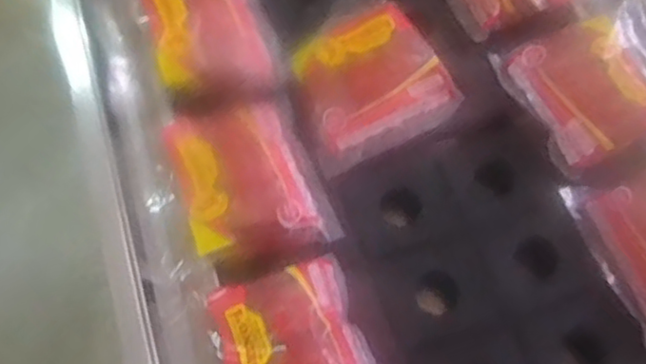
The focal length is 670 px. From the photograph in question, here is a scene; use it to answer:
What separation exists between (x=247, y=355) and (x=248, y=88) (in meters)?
0.241

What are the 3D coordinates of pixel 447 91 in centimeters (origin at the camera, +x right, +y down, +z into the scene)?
(11.7, -8.5, 62.2)

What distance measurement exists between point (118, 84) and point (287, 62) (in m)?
0.153

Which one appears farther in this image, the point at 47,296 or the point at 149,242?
the point at 47,296

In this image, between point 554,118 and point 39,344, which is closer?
point 554,118

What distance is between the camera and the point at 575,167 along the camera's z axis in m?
0.585

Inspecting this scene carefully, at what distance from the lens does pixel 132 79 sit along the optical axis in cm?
61.9

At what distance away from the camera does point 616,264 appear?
547mm

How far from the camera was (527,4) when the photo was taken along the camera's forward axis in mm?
657

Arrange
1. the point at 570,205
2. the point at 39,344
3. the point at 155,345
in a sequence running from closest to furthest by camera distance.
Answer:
the point at 155,345 → the point at 570,205 → the point at 39,344

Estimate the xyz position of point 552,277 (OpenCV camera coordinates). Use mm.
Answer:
(198, 82, 573)

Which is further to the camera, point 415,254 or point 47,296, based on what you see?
point 47,296

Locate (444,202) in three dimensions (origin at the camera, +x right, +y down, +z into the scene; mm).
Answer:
(110, 19, 601)

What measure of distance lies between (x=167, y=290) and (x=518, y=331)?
0.958 ft

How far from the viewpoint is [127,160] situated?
23.44 inches

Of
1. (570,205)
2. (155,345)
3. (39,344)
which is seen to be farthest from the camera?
(39,344)

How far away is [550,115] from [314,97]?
21.5cm

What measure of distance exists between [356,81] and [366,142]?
0.188ft

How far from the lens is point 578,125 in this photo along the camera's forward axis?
591 millimetres

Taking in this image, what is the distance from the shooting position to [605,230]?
56.0 cm

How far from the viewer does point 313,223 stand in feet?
1.845

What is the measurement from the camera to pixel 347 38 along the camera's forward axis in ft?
2.022

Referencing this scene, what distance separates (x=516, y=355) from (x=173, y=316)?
0.281 m
